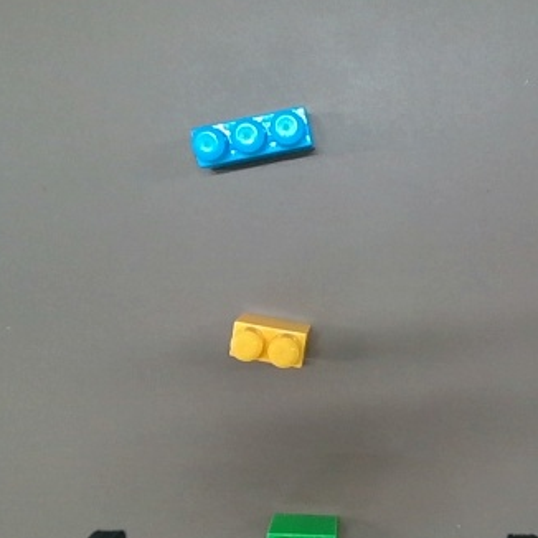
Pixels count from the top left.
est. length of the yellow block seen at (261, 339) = 6.1cm
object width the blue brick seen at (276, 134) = 3.3cm
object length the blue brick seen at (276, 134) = 9.4cm
